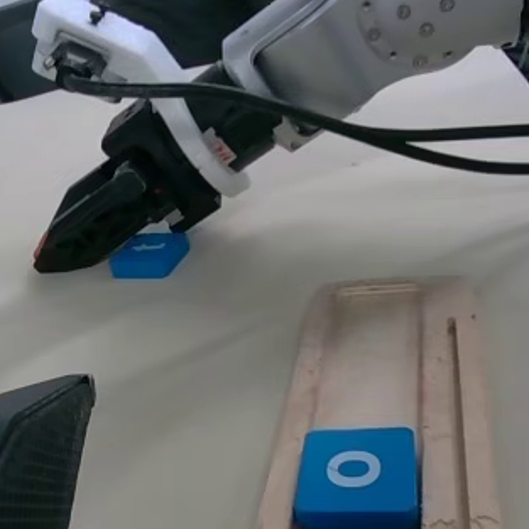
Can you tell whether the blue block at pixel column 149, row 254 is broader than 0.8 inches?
yep
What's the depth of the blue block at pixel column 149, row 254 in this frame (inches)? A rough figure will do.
It's roughly 12 inches from the lens.
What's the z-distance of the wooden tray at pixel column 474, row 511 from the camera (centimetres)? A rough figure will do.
That's 16 centimetres.
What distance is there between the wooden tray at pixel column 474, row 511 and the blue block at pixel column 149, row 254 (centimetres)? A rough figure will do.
~20 centimetres
